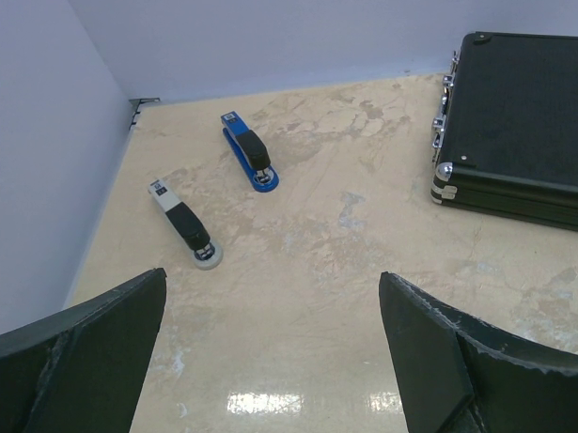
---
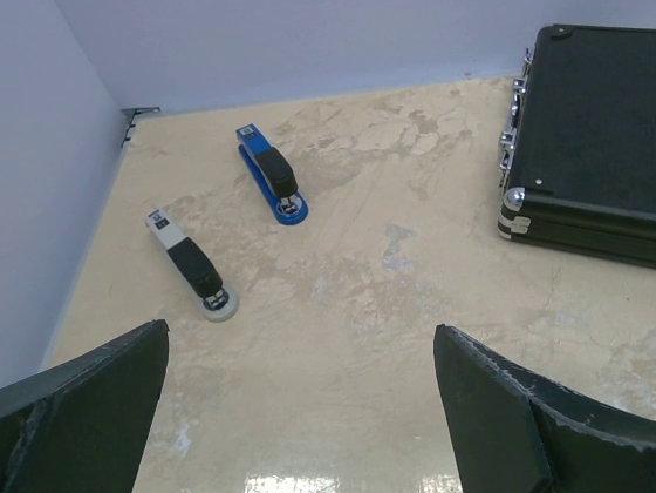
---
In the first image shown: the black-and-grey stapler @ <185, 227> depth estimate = 0.411 m
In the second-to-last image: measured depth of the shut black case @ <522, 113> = 0.430 m
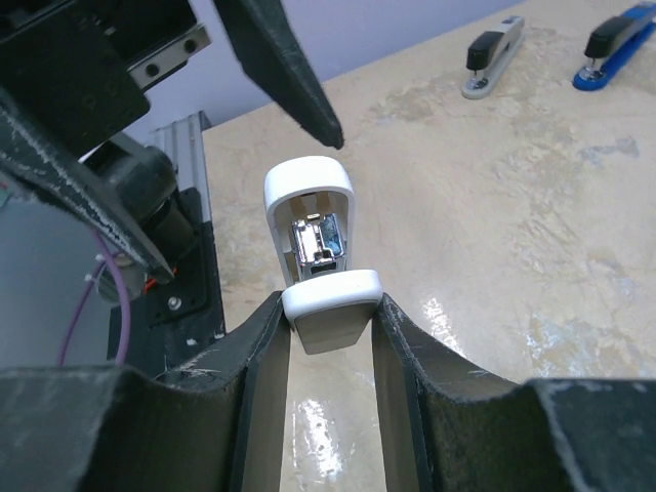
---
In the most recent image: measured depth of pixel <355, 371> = 0.345 m
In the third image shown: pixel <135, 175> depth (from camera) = 0.369 m
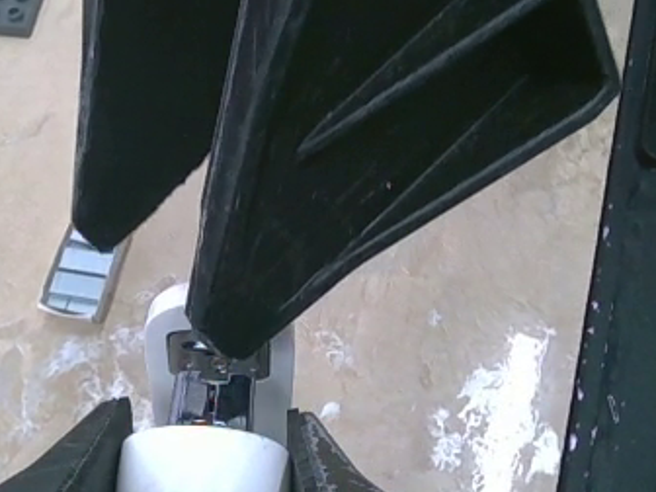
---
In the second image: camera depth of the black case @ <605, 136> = 0.431 m
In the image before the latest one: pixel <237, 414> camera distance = 0.066 m
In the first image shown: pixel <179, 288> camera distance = 0.433 m
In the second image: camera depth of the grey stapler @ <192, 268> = 0.410 m
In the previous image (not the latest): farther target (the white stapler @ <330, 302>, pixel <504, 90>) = pixel <504, 90>
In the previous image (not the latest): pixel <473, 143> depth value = 0.472 m
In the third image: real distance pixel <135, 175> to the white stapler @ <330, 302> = 0.330 m
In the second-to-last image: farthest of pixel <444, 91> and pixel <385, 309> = pixel <444, 91>
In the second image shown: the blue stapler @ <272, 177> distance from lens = 0.467 m
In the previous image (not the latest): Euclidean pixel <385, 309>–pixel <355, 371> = 0.240 m
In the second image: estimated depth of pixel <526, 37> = 0.597 m
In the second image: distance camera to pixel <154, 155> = 0.604 m
